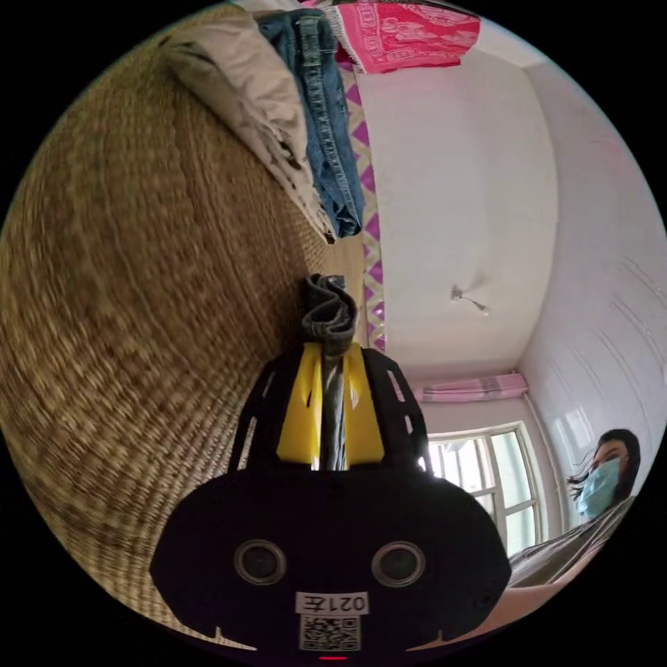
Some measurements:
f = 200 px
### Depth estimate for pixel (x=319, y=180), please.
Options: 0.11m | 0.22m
0.22m

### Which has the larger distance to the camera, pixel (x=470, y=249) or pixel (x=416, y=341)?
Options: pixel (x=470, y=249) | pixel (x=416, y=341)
pixel (x=416, y=341)

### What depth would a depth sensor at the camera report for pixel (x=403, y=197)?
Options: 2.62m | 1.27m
1.27m

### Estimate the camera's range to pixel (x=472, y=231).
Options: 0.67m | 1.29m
1.29m

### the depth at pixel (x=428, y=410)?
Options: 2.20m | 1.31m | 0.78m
2.20m

